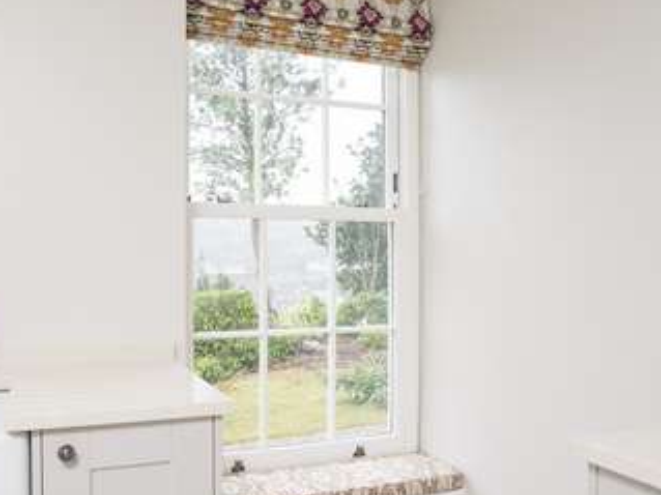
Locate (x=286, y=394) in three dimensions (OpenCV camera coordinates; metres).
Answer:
(-0.17, 0.54, 2.29)

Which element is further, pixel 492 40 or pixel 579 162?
pixel 492 40

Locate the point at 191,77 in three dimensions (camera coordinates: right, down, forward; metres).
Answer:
(-0.49, -0.59, 2.17)

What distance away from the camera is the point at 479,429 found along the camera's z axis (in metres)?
2.21

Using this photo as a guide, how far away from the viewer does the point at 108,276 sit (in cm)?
187

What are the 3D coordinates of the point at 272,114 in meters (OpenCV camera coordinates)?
(-0.22, -0.48, 2.30)

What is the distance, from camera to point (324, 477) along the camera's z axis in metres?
2.18

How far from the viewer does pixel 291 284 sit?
2.31 meters

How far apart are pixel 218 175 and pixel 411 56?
88 cm

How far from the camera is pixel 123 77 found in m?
1.91

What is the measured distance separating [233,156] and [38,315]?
33.6 inches

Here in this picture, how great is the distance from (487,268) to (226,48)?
3.87 ft

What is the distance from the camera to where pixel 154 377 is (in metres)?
1.66

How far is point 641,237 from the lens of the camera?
1.66 meters

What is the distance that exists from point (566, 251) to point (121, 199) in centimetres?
132

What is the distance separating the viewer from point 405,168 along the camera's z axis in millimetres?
2521

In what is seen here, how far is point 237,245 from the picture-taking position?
7.32ft

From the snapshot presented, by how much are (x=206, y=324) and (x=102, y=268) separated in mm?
446

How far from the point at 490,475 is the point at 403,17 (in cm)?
167

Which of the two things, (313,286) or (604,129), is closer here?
(604,129)
